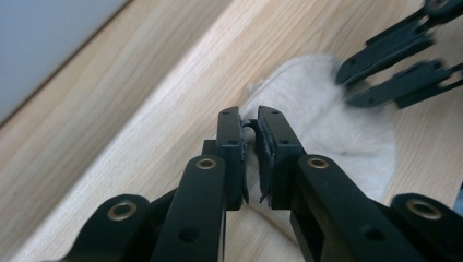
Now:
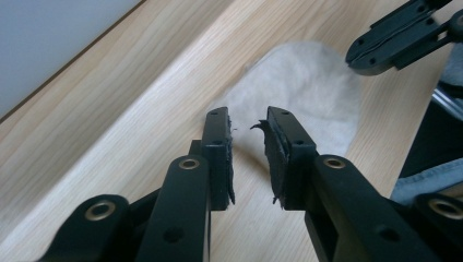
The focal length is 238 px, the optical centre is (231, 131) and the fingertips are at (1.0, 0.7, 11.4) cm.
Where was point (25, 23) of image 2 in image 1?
out of view
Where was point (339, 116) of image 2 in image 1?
[367, 149]
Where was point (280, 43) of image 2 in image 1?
[290, 53]
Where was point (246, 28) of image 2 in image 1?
[247, 37]
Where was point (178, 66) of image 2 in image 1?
[169, 85]
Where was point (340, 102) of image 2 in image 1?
[368, 129]
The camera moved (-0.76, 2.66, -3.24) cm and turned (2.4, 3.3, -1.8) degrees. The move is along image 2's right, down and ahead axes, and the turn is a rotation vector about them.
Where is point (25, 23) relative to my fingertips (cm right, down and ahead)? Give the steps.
In image 1: out of view, so can't triangulate
Depth by eye ~ 12.7 cm
Right of the camera = (x - centre x) * depth / focal length = (25 - 231) * 12.7 / 238 = -11.0 cm
Down from the camera = (y - centre y) * depth / focal length = (23 - 131) * 12.7 / 238 = -5.8 cm
From the fingertips = (right, down, depth) - fingertips = (-11.0, -5.8, 12.7) - (1.0, 0.7, 11.4) = (-12.0, -6.5, 1.3) cm
Between the fingers? no
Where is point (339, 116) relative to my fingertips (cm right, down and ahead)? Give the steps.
In image 1: (367, 149)
Lens distortion: small
Corrected for the turn = (367, 149) rotated by (-2.4, -3.3, 1.8) degrees = (349, 162)
Parallax in y = 162 - 116 = 46 px
Pixels from centre = 162 - 131 = 31 px
Depth = (focal length * move down - pixels from centre * move ahead) / parallax = (238 * 2.66 - 31 * (-3.24)) / 46 = (633.08 - (-100.44)) / 46 = 733.52 / 46 = 15.9 cm
Right of the camera = (x - centre x) * depth / focal length = (339 - 231) * 15.9 / 238 = 7.2 cm
Down from the camera = (y - centre y) * depth / focal length = (116 - 131) * 15.9 / 238 = -1.0 cm
From the fingertips = (right, down, depth) - fingertips = (7.2, -1.0, 15.9) - (1.0, 0.7, 11.4) = (6.2, -1.7, 4.5) cm
Between the fingers? no
